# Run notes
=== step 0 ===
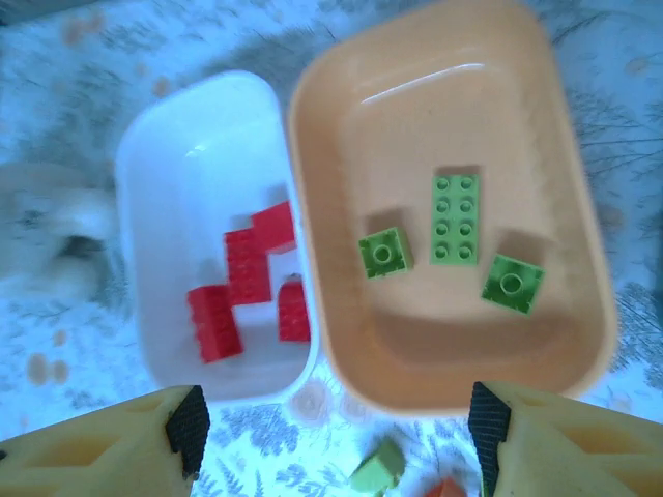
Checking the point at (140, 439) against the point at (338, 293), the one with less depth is the point at (140, 439).
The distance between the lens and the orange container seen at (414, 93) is 31 centimetres.
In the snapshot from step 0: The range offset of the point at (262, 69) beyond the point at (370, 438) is 6 centimetres.
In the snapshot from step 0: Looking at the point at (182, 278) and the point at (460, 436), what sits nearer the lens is the point at (460, 436).
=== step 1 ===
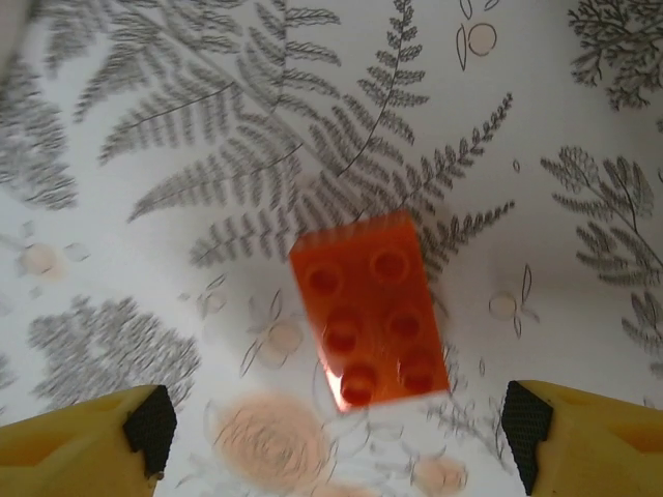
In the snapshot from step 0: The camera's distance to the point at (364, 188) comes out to 32 centimetres.
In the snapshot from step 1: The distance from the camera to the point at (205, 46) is 11 centimetres.
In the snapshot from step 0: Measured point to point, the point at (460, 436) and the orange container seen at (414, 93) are 25 centimetres apart.
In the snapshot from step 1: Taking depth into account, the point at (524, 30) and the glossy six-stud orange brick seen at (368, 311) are 8 centimetres apart.
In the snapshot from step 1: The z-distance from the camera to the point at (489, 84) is 10 centimetres.
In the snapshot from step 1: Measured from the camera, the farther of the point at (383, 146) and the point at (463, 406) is the point at (463, 406).
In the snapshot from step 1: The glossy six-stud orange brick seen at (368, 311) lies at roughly 10 centimetres from the camera.
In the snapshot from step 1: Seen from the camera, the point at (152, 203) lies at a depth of 12 centimetres.
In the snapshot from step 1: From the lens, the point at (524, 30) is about 10 centimetres away.
